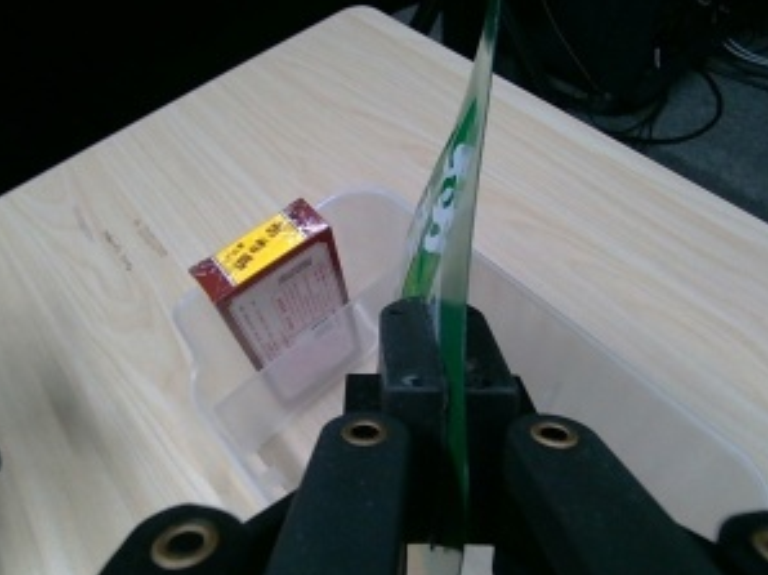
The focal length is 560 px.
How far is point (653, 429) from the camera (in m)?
0.229
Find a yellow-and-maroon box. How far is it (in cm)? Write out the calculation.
Location: (269, 279)
Endpoints: (225, 318), (333, 244)
Size in the image = √((333 − 225)² + (318 − 244)²) = 131 px
Actual size ≈ 5.7 cm
Distance from the camera = focal length × actual size / size in the image = 560 × 5.7 / 131 = 24.4 cm
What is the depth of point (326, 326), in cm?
28.9
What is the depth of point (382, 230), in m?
0.312
